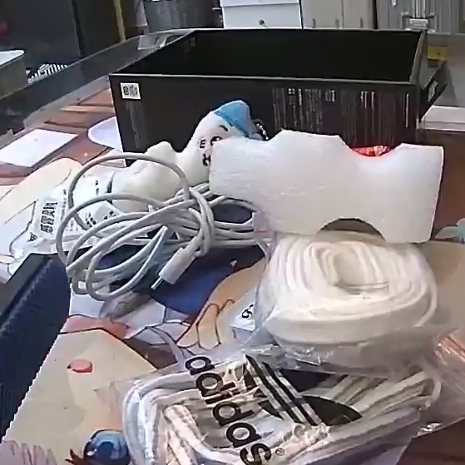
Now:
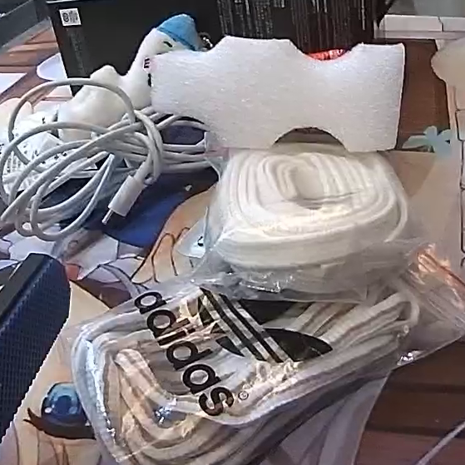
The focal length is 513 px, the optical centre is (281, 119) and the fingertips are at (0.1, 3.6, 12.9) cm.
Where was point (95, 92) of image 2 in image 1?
[151, 166]
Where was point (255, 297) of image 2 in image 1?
[296, 368]
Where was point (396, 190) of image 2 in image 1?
[428, 280]
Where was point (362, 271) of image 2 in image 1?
[393, 351]
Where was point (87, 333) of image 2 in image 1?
[139, 388]
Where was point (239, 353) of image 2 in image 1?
[278, 416]
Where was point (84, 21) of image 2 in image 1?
[144, 96]
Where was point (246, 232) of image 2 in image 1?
[294, 311]
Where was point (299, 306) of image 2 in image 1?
[334, 378]
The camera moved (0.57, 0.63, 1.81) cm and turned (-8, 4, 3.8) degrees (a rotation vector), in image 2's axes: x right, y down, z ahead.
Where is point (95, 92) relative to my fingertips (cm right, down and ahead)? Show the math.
In image 1: (151, 166)
Lens distortion: too large to triangulate
Depth ≈ 23.9 cm
Right of the camera ≈ -9.1 cm
Down from the camera ≈ -1.3 cm
From the fingertips = (right, down, depth) - fingertips = (-9.1, -1.3, 23.9) - (0.1, 3.6, 12.9) = (-9.2, -4.9, 11.0) cm
Would the fingertips close on that exact spot? no
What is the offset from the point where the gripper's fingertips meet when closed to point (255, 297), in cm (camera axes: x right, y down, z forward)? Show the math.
In image 1: (296, 368)
Lens distortion: too large to triangulate
Depth ≈ 13.4 cm
Right of the camera ≈ -0.7 cm
Down from the camera ≈ 4.9 cm
From the fingertips = (right, down, depth) - fingertips = (-0.7, 4.9, 13.4) - (0.1, 3.6, 12.9) = (-0.8, 1.3, 0.5) cm
Would the fingertips close on that exact spot? maybe
